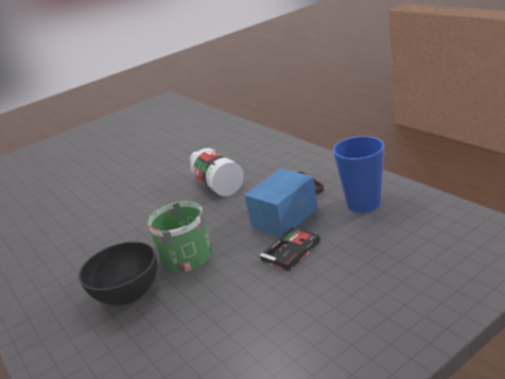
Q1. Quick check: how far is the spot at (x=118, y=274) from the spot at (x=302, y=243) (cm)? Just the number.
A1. 29.9

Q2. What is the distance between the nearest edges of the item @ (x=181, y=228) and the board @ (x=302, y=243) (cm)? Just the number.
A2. 9.0

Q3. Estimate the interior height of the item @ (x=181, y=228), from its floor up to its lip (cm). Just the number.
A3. 7.6

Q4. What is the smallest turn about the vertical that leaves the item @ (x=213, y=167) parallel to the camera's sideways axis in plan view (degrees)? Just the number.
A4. 58

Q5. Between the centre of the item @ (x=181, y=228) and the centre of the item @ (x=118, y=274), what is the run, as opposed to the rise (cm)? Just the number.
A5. 11.2

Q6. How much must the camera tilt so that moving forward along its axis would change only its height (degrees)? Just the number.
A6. 61

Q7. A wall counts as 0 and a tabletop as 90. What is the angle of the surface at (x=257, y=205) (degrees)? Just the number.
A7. 1

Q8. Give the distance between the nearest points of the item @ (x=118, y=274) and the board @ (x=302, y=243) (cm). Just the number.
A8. 15.7

